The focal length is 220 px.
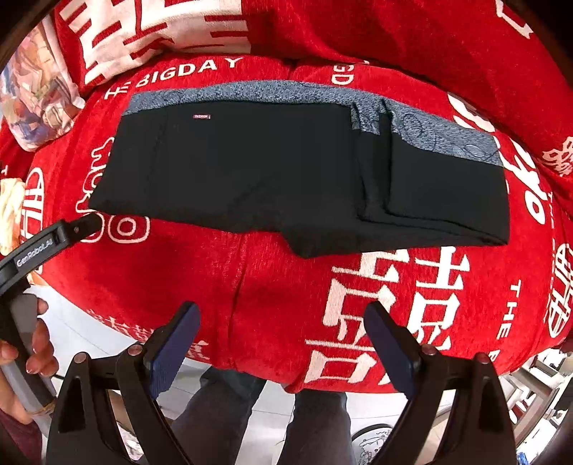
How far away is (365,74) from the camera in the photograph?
0.246m

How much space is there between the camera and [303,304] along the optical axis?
0.796 ft

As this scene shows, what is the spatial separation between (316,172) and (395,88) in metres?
0.211

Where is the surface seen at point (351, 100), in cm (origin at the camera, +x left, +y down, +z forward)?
(-8.6, -17.5, 21.7)

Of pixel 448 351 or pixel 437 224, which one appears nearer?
pixel 437 224

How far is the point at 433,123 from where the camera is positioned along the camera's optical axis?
0.197 metres

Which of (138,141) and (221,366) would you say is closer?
(138,141)

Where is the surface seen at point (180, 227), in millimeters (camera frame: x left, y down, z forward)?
(124, -20, 253)

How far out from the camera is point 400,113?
19.6 centimetres

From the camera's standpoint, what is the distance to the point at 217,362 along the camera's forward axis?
0.287 meters

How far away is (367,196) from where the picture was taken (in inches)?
8.11

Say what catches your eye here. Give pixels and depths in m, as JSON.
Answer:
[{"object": "red blanket", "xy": [279, 297], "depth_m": 0.249}]

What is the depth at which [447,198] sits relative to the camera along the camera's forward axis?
18.1cm

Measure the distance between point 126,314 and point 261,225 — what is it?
257 mm

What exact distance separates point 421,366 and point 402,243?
0.596ft

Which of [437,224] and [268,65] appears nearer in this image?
[437,224]

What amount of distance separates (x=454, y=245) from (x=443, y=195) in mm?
81

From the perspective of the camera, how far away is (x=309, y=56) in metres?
0.255
